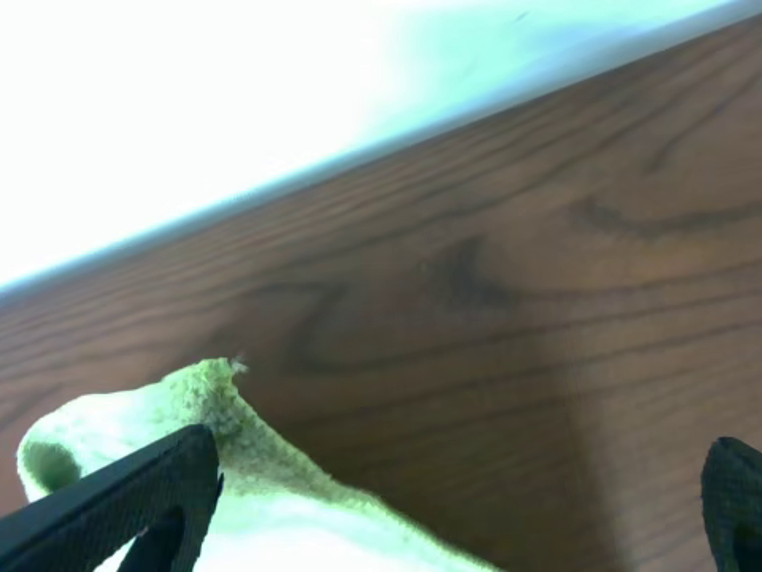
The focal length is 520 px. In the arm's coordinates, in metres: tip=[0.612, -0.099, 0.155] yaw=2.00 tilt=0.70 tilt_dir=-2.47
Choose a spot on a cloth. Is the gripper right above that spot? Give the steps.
Cloth: pixel (294, 523)
Spot straight below the gripper: (523, 437)
Gap right in the picture: about -0.105 m
Gap up in the picture: about -0.039 m
Picture right, in the arm's axes = (cos(yaw), sin(yaw)) = (cos(2.00), sin(2.00)) = (-0.416, 0.909)
Picture up, in the arm's axes = (-sin(yaw), cos(yaw)) = (-0.909, -0.416)
Move = gap right * picture right + gap up * picture up = -0.105 * (-0.416, 0.909) + (-0.039) * (-0.909, -0.416) = (0.079, -0.079) m
New position = tip + move = (0.612, -0.099) + (0.079, -0.079) = (0.691, -0.178) m
Length of the move = sqrt(0.079^2 + (-0.079)^2) = 0.112 m
Lined up (within 0.02 m)? 0.112 >= 0.02, so no
